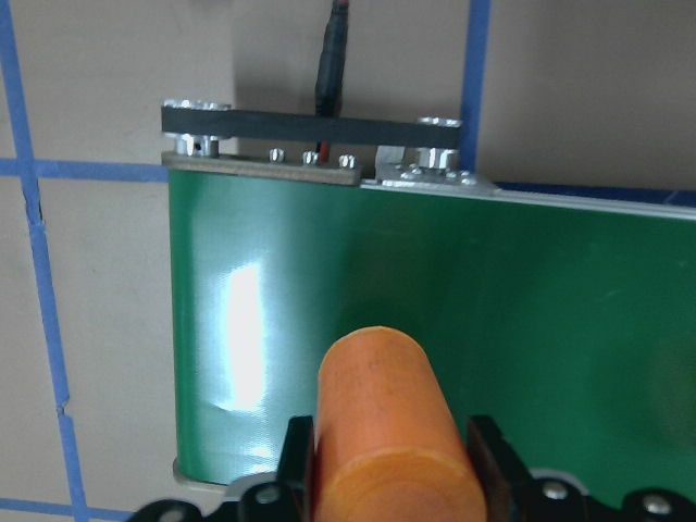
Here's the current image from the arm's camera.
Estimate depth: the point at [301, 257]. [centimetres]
19.4 cm
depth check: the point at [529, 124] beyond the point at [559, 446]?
yes
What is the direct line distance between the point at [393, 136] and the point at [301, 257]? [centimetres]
6.0 cm
